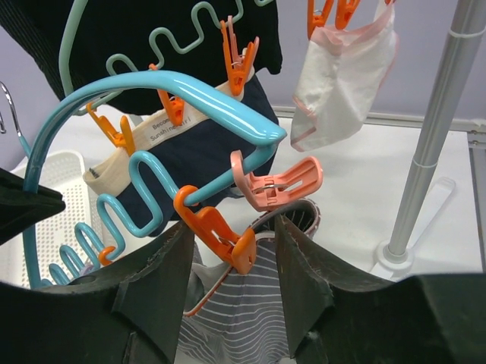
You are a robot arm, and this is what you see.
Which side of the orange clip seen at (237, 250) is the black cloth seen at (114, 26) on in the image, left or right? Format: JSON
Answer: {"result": "left"}
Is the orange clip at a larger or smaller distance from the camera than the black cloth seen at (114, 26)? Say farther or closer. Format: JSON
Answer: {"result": "closer"}
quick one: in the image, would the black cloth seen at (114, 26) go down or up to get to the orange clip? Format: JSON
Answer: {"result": "down"}
